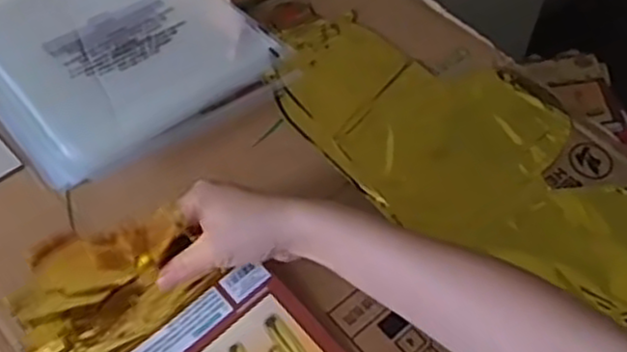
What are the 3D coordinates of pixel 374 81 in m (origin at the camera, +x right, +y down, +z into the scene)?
(0.058, -0.089, 0.706)

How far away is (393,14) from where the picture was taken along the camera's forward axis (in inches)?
29.69

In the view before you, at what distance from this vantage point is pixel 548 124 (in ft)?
2.245

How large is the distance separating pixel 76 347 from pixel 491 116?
15.50 inches

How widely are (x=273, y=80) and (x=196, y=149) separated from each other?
0.341 feet

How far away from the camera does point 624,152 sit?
68.2 centimetres

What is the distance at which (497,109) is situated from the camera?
0.684m

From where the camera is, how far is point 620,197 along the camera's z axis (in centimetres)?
63.7

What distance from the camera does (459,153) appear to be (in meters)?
0.656

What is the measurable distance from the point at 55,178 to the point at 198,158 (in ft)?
0.377

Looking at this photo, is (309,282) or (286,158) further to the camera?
(286,158)

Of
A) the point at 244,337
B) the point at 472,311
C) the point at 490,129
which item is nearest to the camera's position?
the point at 472,311

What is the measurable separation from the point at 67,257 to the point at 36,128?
0.162m

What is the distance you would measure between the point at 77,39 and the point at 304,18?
0.214 m

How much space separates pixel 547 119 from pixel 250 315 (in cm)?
33.3

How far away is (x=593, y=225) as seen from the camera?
62.3 centimetres

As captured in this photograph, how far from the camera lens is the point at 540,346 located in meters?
0.452

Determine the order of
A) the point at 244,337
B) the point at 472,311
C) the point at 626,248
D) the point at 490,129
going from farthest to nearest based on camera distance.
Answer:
the point at 490,129 → the point at 626,248 → the point at 244,337 → the point at 472,311

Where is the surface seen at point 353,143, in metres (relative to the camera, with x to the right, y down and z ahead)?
(0.035, -0.029, 0.657)

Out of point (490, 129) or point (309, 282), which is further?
point (490, 129)

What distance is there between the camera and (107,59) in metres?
0.688

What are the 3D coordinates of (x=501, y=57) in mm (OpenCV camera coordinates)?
(184, -116, 728)

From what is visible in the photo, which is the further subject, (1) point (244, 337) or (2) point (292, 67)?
(2) point (292, 67)
